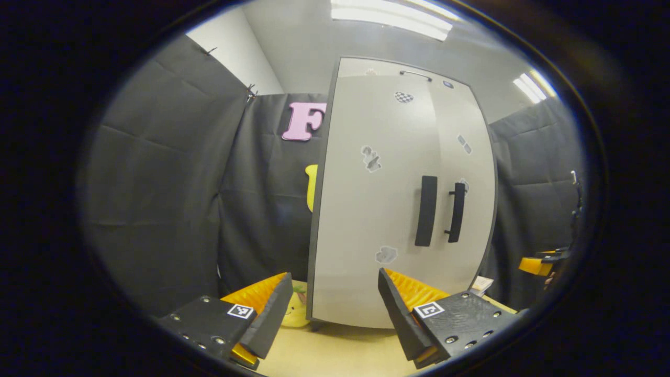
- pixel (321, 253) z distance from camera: 34.4 centimeters
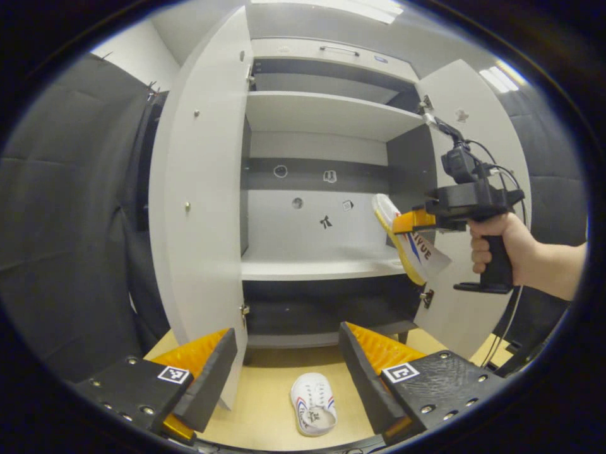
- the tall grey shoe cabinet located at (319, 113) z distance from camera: 47.9 centimeters
